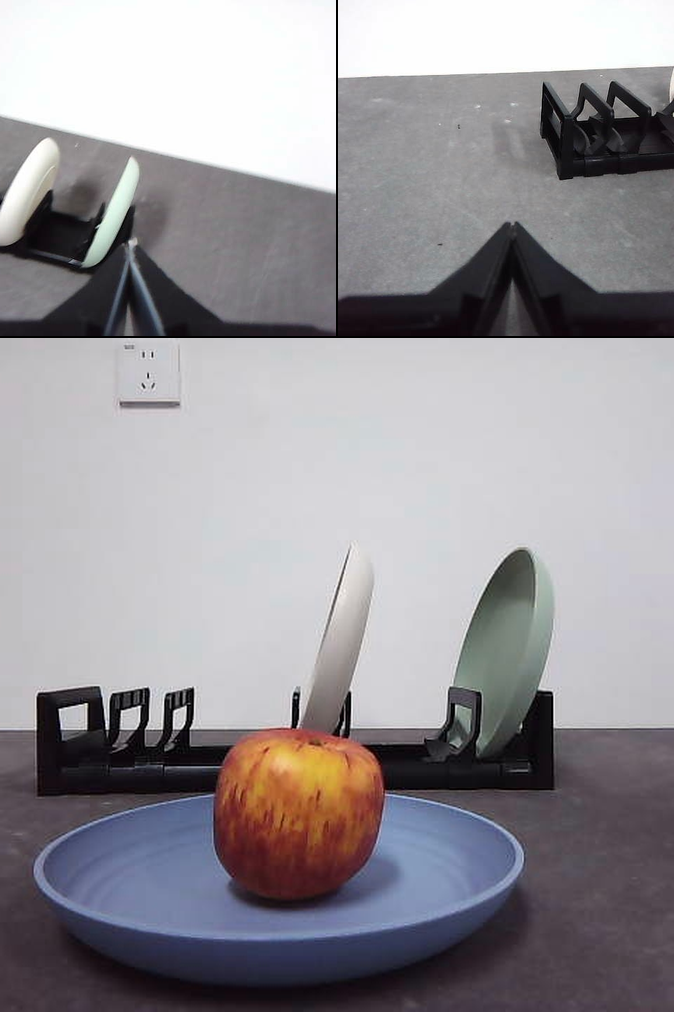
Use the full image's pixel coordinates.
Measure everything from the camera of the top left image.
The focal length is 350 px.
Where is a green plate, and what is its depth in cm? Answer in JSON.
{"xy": [113, 211], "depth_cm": 49.4}
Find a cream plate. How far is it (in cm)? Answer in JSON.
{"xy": [27, 190], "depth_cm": 51.8}
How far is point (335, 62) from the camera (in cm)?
69.2
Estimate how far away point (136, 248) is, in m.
0.127
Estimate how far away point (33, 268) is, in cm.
60.8
